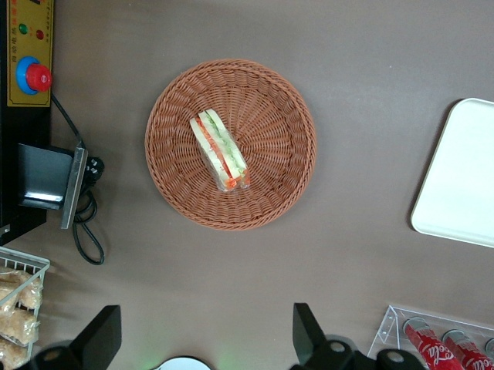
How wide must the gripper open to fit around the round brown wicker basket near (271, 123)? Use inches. It measures about 11.5 inches.
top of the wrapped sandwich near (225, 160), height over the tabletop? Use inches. Its top is 4.9 inches up.
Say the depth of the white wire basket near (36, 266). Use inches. I'd estimate 24.3 inches.
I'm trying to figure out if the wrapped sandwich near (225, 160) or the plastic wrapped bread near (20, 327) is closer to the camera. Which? Closer: the wrapped sandwich
